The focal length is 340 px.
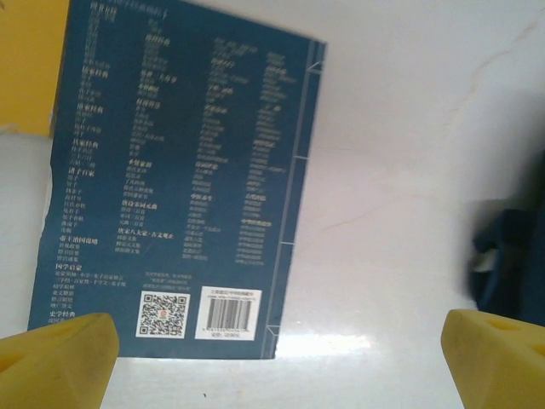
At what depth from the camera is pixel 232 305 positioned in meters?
0.19

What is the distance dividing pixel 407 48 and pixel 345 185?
9.4cm

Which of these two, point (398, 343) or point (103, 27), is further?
point (398, 343)

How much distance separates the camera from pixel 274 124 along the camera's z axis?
0.19 meters

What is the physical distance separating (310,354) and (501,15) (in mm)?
255

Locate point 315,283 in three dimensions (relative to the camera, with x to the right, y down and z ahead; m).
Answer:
(0.026, 0.049, 0.205)

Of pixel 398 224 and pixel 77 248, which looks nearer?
pixel 77 248

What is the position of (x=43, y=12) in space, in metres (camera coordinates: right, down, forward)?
(-0.103, -0.086, 0.149)

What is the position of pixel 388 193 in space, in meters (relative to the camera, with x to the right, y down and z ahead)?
(0.073, -0.005, 0.212)

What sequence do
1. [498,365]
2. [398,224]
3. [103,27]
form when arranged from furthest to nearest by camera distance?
[398,224]
[103,27]
[498,365]

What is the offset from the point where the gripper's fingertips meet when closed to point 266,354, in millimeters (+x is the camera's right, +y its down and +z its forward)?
(-6, 54, 103)

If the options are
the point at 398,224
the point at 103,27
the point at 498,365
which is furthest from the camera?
the point at 398,224

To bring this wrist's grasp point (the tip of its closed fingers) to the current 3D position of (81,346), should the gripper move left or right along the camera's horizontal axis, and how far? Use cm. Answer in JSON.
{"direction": "left", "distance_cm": 4.7}

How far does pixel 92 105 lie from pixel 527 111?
0.905 feet

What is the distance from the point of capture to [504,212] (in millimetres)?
219

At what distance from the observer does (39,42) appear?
0.15m

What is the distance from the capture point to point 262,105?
183 millimetres

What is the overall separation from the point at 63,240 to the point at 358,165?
0.17 metres

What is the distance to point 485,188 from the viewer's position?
0.23m

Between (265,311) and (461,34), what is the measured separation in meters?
0.21

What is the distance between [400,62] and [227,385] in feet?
0.73

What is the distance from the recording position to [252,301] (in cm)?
19.2

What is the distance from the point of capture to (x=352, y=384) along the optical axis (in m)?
0.22

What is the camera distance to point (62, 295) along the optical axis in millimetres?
165

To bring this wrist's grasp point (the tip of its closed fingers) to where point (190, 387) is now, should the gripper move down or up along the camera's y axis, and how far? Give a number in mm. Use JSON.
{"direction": "down", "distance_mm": 72}

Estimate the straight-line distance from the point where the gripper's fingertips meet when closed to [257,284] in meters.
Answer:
0.10

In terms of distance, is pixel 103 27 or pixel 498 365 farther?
pixel 103 27
